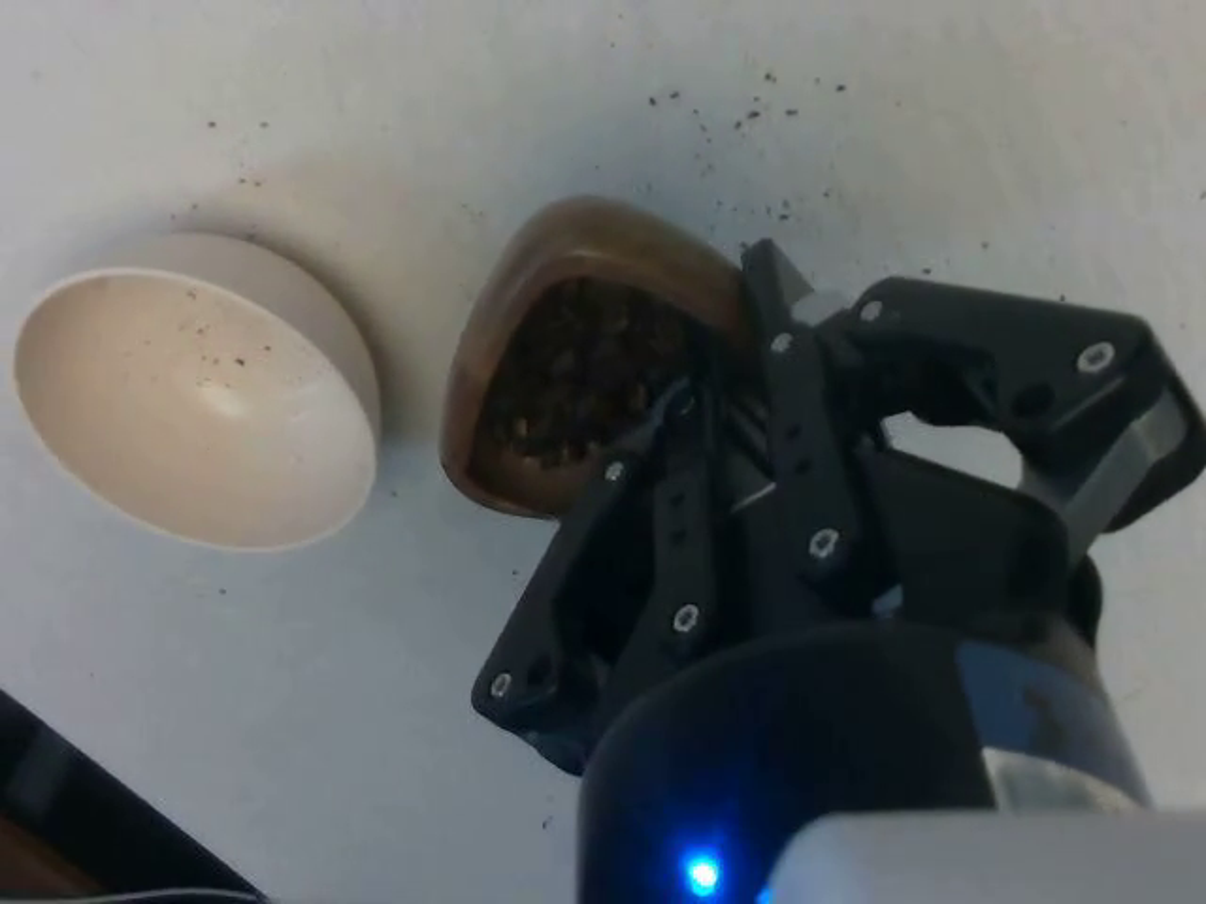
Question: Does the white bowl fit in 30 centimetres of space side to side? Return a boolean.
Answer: True

